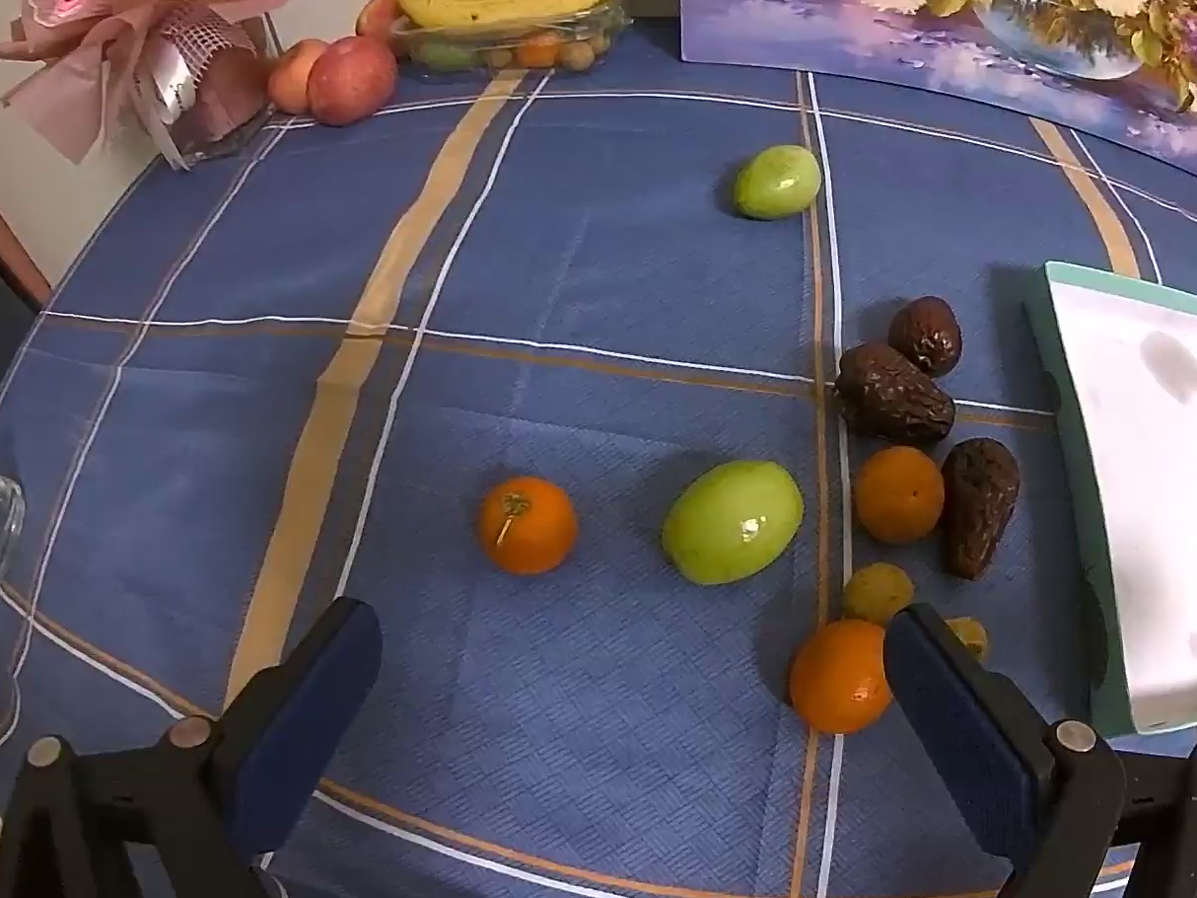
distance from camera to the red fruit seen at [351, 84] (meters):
0.376
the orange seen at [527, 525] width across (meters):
0.036
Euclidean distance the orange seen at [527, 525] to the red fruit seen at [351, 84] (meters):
0.383
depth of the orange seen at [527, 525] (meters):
0.206
